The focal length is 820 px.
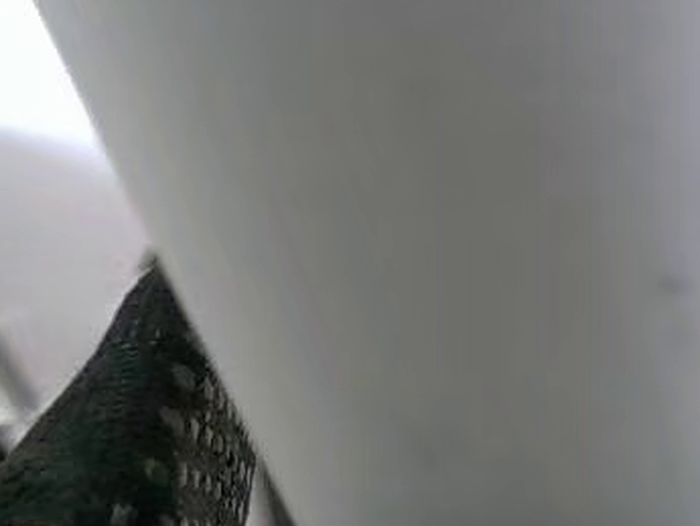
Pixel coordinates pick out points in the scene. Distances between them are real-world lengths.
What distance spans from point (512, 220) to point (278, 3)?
1.9cm

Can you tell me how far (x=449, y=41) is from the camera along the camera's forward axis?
0.04 m

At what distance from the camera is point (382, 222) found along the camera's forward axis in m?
0.05

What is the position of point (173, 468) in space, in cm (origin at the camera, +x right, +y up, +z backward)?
(-1.4, -1.6, -6.5)

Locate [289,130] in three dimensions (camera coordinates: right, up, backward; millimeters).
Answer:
(-4, 8, -49)

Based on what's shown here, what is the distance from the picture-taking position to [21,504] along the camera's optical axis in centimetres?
6.1

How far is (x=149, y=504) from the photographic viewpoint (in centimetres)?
6.3

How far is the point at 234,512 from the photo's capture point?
74 mm

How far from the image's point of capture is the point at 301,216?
5.2 centimetres

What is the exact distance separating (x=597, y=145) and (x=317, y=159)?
17mm

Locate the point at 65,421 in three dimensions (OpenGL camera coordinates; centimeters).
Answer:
(-2.1, -1.2, -6.4)

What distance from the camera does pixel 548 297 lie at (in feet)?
0.17

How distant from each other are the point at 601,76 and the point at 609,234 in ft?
0.03

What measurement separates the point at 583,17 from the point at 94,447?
4.6cm

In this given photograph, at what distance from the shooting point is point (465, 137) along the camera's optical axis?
0.155 feet

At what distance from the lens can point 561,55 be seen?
0.148 ft
